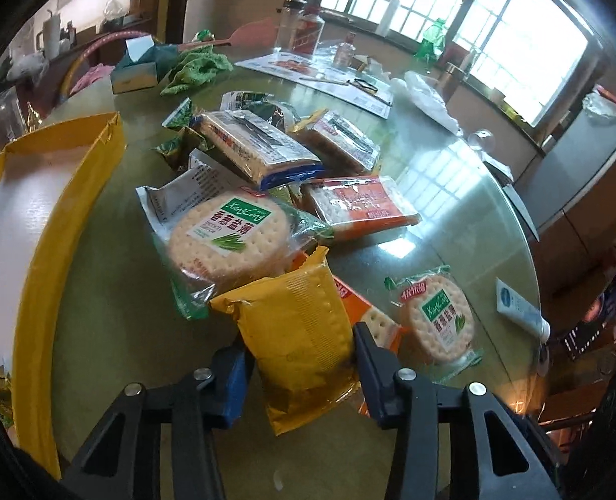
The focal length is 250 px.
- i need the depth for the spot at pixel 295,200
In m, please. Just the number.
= 0.186
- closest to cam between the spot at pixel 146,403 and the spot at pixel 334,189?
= spot at pixel 146,403
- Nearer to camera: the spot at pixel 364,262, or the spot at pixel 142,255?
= spot at pixel 142,255
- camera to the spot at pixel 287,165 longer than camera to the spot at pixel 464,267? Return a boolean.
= False
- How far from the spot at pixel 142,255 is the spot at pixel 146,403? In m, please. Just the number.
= 0.142
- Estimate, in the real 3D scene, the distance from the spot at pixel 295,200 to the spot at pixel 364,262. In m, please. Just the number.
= 0.080
